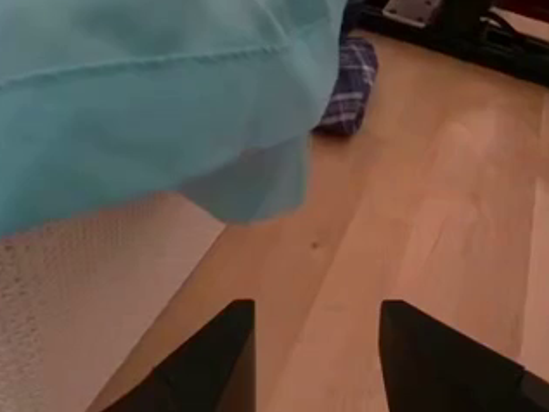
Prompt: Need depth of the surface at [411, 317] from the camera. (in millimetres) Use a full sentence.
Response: The estimated depth of the surface at [411, 317] from the camera is 97 mm.

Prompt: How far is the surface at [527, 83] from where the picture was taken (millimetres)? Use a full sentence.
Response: The image puts the surface at [527, 83] at a depth of 619 mm.

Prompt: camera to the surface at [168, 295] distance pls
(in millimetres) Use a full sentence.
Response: The surface at [168, 295] lies at roughly 331 mm from the camera.

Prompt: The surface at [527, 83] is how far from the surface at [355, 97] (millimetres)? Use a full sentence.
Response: The distance separating the surface at [355, 97] and the surface at [527, 83] is roughly 242 mm.

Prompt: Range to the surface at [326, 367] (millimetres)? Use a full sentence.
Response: The range from the camera to the surface at [326, 367] is 318 mm.

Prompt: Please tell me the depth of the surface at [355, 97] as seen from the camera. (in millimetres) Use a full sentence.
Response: The surface at [355, 97] appears at a camera distance of 496 mm.

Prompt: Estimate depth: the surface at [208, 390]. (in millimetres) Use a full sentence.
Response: From the viewpoint of this photo, the surface at [208, 390] is 69 mm away.

